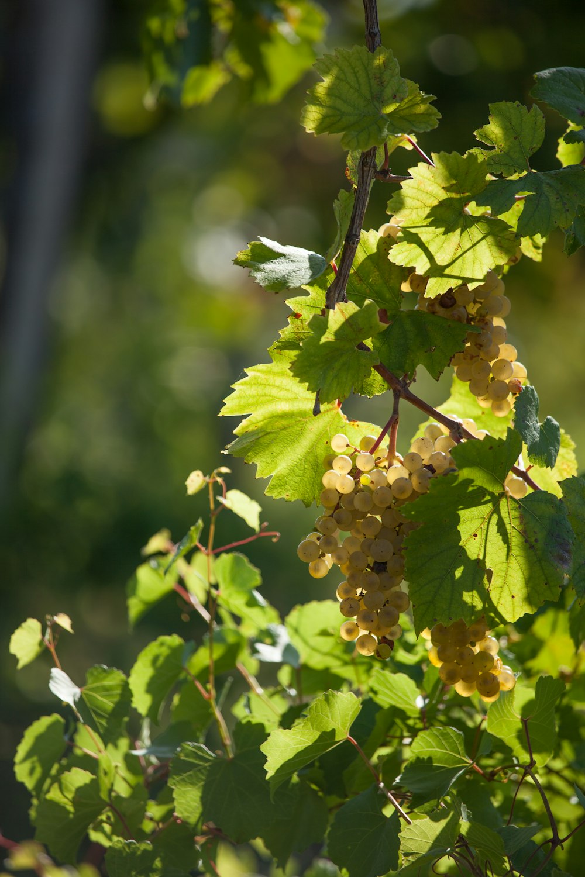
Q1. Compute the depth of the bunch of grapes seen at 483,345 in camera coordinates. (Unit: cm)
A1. roughly 86.7 centimetres

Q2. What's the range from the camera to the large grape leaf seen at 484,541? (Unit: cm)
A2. roughly 81.3 centimetres

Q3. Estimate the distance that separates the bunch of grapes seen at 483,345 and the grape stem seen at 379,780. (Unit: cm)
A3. roughly 31.8 centimetres

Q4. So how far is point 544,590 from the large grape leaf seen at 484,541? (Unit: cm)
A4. roughly 5.0 centimetres

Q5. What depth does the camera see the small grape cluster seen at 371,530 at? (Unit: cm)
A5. roughly 83.4 centimetres

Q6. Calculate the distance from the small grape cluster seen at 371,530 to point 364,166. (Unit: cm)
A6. roughly 24.4 centimetres

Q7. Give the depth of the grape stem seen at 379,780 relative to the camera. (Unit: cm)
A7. roughly 87.4 centimetres

